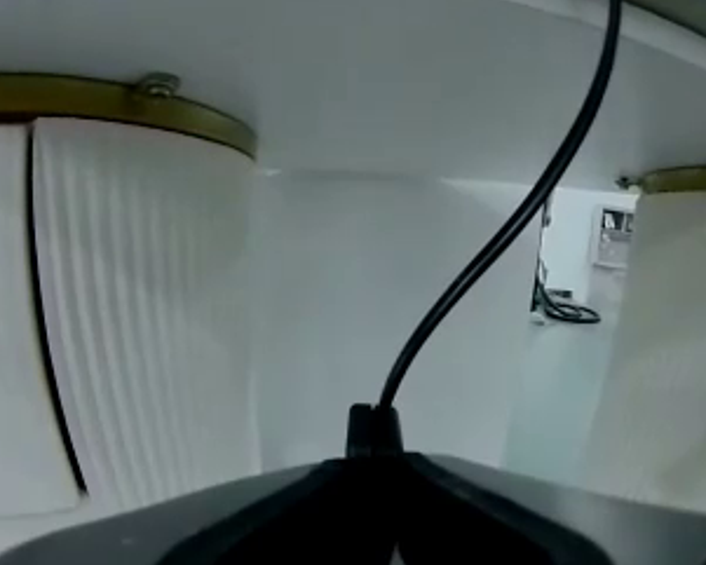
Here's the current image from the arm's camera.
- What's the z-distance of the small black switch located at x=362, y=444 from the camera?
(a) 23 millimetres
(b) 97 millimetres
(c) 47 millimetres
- (b) 97 millimetres
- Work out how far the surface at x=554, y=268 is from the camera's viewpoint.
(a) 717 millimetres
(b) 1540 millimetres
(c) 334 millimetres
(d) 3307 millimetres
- (d) 3307 millimetres
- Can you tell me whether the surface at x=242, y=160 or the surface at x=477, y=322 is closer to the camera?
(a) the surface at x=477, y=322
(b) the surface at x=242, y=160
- (b) the surface at x=242, y=160
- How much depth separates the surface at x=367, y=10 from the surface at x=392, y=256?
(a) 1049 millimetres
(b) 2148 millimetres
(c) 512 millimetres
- (c) 512 millimetres
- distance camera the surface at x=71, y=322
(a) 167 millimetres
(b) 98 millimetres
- (a) 167 millimetres
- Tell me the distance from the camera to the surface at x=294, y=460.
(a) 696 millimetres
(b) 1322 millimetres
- (a) 696 millimetres
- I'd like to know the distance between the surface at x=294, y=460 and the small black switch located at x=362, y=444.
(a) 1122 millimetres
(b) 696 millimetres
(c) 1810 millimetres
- (b) 696 millimetres
